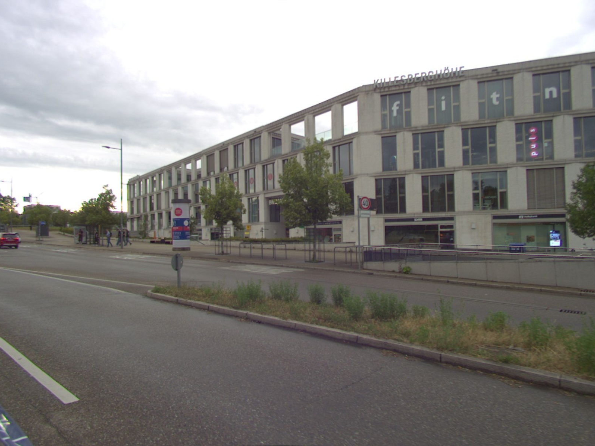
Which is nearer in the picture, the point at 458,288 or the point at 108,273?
the point at 458,288

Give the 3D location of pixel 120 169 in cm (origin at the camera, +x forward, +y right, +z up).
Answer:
(3457, -1680, 492)

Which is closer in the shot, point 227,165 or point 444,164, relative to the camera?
point 444,164

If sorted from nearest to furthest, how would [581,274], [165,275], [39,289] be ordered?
1. [39,289]
2. [581,274]
3. [165,275]

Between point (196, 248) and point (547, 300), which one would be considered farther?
point (196, 248)

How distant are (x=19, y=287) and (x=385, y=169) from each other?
103 ft

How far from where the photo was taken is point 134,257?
88.0ft

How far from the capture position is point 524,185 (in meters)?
32.3

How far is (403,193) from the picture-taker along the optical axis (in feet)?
116

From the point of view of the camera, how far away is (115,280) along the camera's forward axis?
40.0 ft

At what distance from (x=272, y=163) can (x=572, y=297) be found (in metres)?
39.5

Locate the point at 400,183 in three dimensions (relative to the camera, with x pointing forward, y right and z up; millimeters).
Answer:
(36373, 9996, 3766)

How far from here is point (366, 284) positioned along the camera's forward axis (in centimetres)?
1266

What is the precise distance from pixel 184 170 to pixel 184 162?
1.51 metres

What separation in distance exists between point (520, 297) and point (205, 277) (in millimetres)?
10123

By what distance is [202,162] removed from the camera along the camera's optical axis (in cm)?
6093

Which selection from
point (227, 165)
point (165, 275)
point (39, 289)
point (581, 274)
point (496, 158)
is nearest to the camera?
point (39, 289)

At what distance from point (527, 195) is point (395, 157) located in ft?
37.7

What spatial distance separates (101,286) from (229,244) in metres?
23.5

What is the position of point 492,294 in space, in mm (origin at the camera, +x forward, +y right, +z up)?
(10606, 5460, -1949)

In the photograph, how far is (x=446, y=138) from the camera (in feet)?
112

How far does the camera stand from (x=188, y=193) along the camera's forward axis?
64833mm

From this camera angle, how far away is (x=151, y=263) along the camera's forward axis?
835 inches
